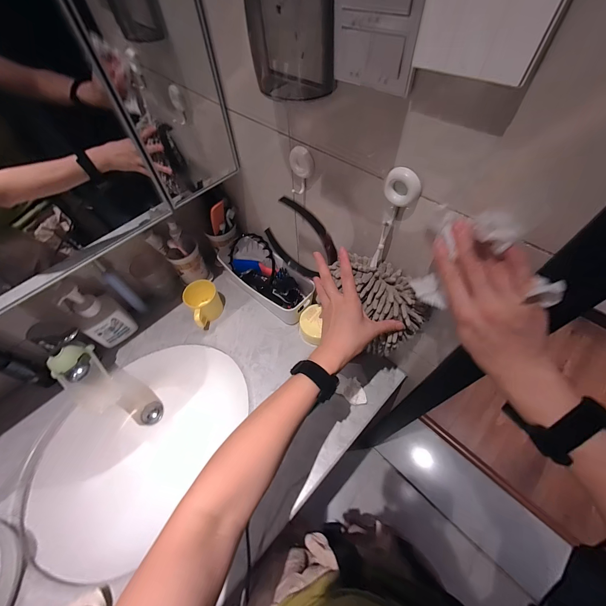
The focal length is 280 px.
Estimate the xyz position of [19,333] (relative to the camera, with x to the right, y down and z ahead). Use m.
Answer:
(-0.553, 0.059, 0.529)

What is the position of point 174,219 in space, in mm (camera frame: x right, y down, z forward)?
(-285, -185, 609)

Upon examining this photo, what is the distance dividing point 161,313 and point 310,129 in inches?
22.27

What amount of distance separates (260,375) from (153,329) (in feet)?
0.988

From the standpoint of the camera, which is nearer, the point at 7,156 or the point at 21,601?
the point at 21,601

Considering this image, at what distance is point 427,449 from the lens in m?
1.254

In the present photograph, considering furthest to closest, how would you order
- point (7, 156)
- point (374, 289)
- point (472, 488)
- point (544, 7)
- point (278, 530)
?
point (472, 488) > point (7, 156) > point (278, 530) > point (374, 289) > point (544, 7)

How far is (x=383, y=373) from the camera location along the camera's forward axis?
1.996 feet

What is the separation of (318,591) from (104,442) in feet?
1.904

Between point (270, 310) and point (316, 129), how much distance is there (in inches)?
16.91

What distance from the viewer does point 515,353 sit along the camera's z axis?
0.289 meters

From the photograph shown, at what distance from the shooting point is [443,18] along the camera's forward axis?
200mm

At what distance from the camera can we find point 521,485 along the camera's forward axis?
3.773ft

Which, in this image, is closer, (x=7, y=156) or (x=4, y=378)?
(x=4, y=378)

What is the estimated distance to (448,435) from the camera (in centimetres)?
126.6

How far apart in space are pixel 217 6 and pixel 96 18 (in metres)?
0.477

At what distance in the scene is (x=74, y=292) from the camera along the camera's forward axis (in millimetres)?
542

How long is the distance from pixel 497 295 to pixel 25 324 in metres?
0.773

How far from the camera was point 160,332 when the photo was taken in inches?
27.02

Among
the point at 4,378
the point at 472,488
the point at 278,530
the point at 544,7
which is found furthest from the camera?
the point at 472,488

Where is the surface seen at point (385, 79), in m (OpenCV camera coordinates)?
(0.074, -0.203, 0.255)

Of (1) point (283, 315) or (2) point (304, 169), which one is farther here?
(1) point (283, 315)

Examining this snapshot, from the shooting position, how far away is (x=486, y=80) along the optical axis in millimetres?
205
